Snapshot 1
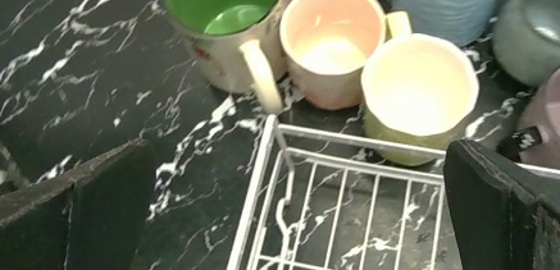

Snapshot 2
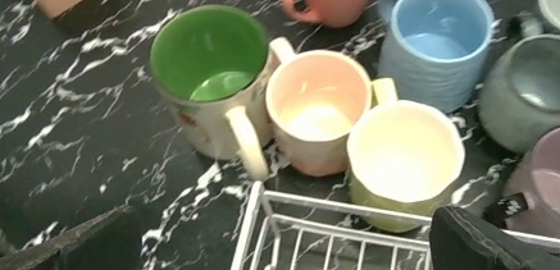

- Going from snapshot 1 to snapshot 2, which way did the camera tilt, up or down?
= up
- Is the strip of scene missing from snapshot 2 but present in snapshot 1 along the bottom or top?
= bottom
